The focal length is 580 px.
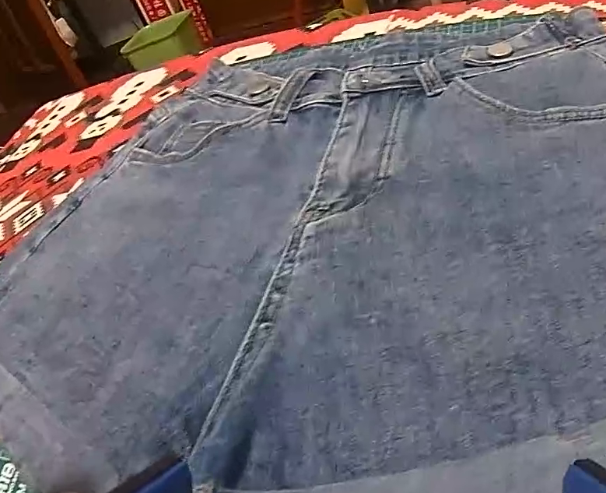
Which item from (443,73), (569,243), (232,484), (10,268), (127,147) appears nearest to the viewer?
(232,484)

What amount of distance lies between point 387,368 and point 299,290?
0.200 ft

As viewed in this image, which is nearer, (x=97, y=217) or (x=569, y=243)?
(x=569, y=243)

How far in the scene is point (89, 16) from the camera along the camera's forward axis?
2.440 meters

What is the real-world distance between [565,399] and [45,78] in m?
2.615

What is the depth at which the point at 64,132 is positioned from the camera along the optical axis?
0.593 meters

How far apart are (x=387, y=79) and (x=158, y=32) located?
5.583 ft

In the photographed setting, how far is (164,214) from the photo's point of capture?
34.8 cm

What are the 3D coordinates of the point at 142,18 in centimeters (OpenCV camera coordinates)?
(-66.2, -92.8, 216.0)

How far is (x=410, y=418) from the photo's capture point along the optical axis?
0.193 metres

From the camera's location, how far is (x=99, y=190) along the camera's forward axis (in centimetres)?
41.3

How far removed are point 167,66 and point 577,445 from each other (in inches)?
22.62

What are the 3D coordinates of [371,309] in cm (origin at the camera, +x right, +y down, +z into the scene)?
(2.8, 2.6, 23.5)

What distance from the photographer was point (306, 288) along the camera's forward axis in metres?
0.255

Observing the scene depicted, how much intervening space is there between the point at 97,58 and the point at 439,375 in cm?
235.9

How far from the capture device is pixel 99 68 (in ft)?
7.394

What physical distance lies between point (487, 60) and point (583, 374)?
24.0cm

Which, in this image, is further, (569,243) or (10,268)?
(10,268)

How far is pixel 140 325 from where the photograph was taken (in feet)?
0.945

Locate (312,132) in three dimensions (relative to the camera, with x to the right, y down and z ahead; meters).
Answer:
(0.005, -0.070, 0.354)

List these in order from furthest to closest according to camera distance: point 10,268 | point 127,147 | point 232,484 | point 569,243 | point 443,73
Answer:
point 127,147 > point 10,268 > point 443,73 > point 569,243 > point 232,484

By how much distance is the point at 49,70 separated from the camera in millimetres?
2246

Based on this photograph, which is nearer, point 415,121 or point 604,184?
point 604,184
